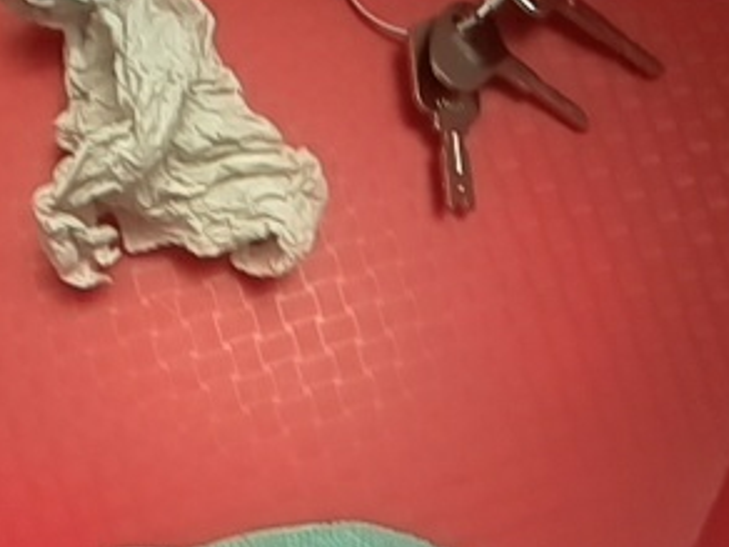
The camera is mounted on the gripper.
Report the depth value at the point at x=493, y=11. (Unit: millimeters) 243 mm
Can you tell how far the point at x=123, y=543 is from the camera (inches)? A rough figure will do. 8 in
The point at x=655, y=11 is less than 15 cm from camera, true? No
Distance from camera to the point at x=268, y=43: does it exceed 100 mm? Yes
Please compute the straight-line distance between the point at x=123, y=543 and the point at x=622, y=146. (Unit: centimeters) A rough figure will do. 17 cm
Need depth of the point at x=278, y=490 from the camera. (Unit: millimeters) 206 mm
